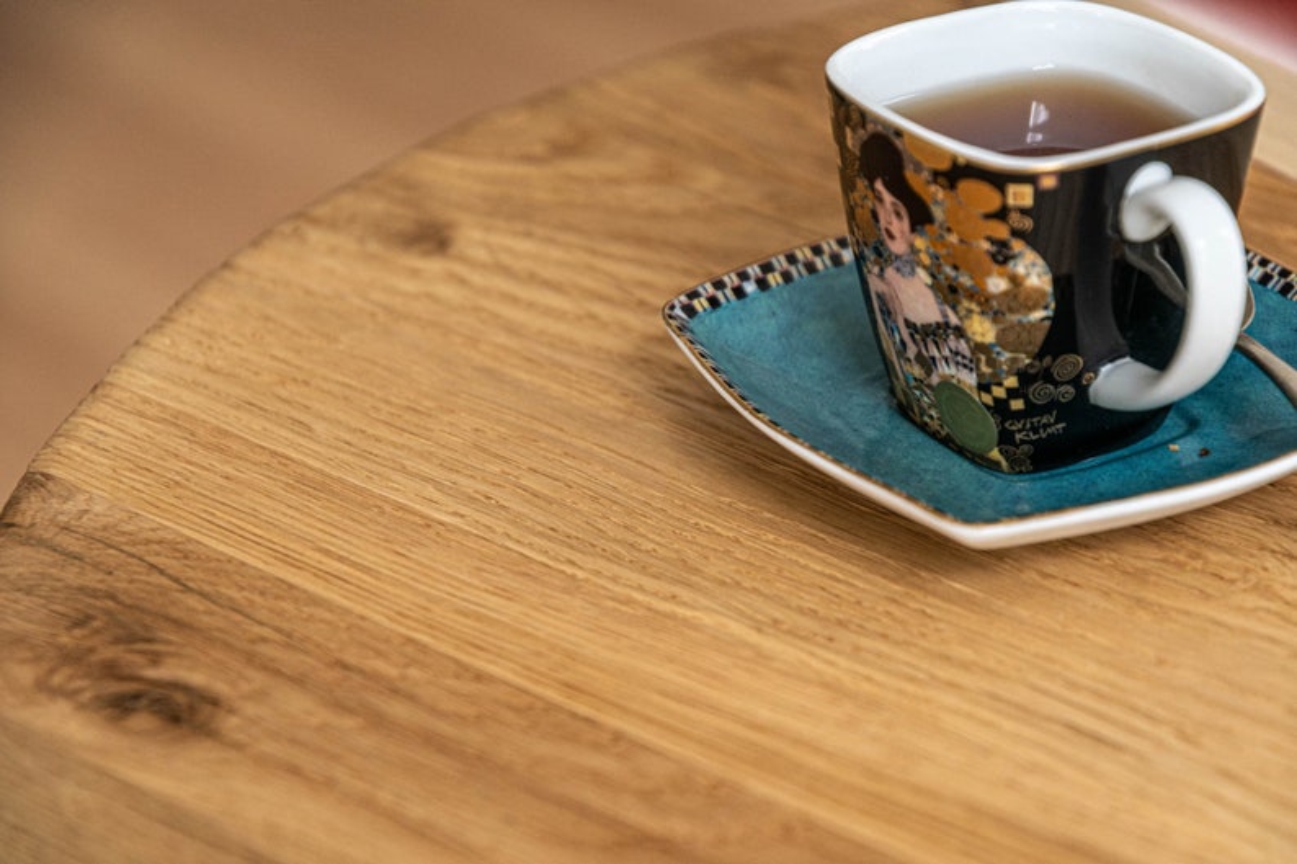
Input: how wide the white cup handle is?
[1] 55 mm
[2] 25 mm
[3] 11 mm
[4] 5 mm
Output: 2
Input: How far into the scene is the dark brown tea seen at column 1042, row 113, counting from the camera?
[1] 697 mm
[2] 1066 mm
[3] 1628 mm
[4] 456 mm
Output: 4
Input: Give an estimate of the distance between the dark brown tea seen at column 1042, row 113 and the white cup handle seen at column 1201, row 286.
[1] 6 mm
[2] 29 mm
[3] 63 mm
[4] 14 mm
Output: 3
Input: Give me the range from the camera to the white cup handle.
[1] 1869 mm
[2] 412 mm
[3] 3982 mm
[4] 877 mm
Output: 2
